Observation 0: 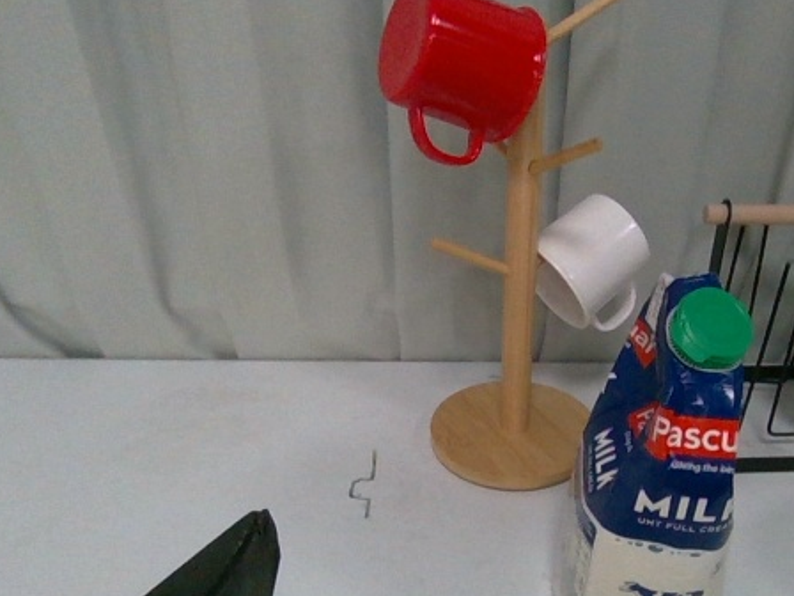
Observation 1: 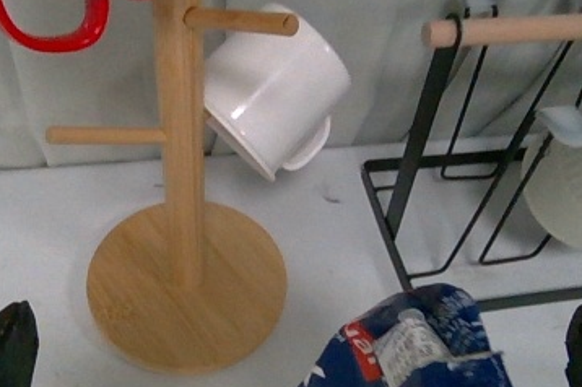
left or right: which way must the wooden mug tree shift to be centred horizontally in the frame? right
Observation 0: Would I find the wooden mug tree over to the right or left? right
